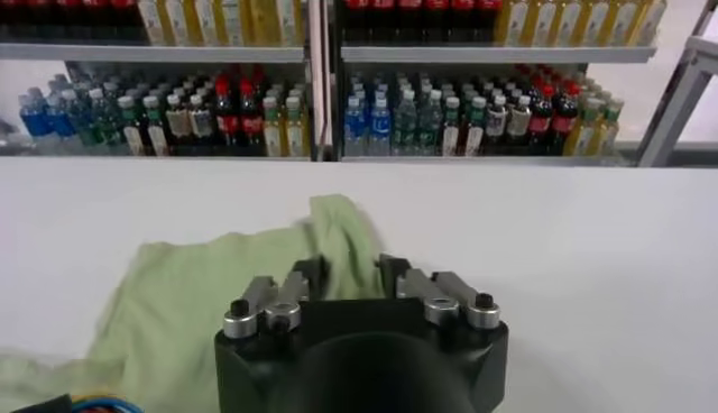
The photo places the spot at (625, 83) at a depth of 45 inches.
